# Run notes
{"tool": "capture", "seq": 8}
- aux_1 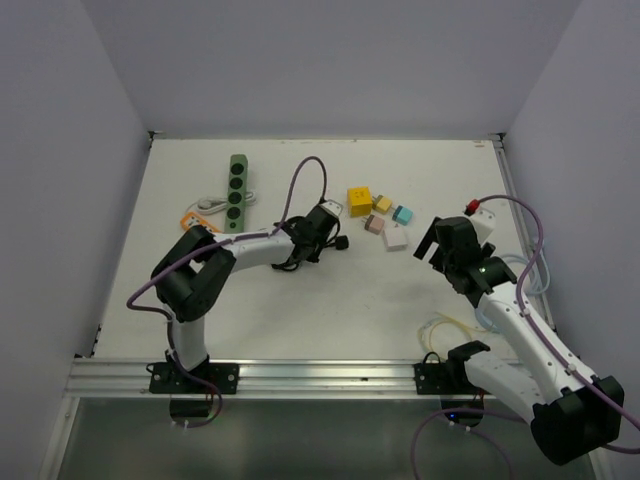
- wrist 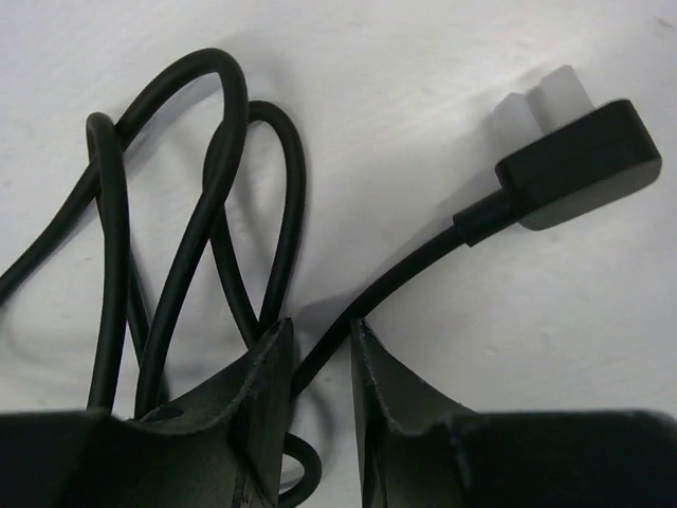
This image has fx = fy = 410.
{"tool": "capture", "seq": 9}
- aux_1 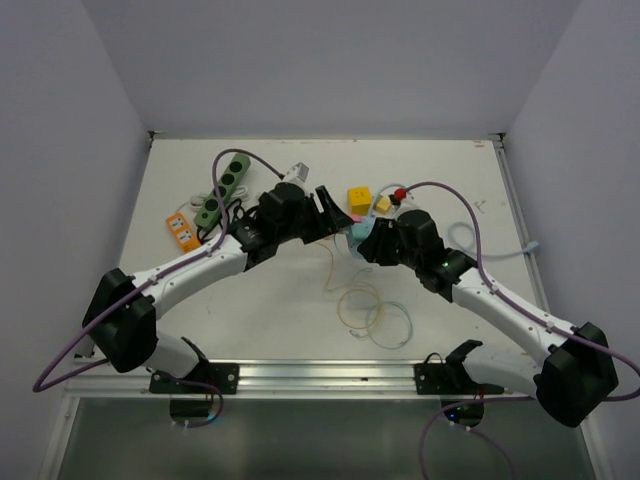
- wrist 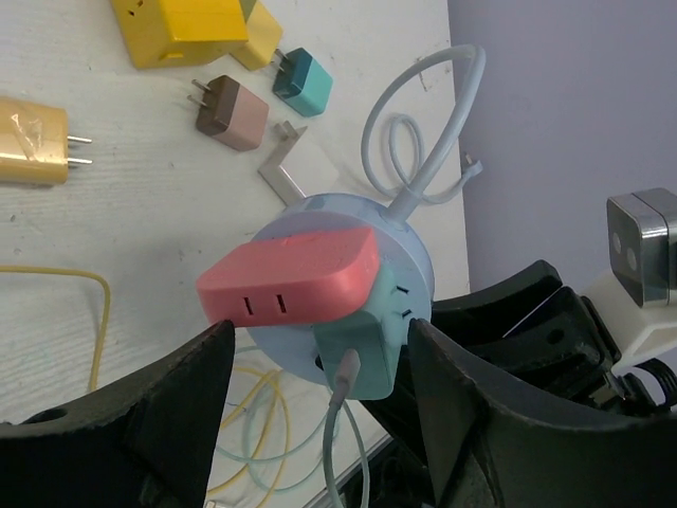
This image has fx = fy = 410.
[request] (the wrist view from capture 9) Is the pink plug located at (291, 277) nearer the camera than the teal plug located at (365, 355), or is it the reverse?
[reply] the pink plug
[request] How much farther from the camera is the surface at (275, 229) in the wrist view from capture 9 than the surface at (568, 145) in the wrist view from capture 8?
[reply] 8.4 cm
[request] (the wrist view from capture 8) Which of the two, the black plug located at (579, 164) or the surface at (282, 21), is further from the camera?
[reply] the surface at (282, 21)
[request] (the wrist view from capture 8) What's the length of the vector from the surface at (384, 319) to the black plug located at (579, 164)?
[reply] approximately 8.0 cm
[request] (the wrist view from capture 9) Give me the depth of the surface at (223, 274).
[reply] approximately 15.1 cm
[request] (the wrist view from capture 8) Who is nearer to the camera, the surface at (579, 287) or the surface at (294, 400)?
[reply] the surface at (579, 287)
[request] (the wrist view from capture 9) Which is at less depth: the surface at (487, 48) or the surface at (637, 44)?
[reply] the surface at (637, 44)
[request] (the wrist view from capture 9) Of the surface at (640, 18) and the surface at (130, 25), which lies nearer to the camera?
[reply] the surface at (130, 25)
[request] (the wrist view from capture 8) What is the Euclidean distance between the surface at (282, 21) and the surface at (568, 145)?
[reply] approximately 9.7 cm
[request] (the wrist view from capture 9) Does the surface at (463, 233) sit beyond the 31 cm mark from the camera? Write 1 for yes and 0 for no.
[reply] 1
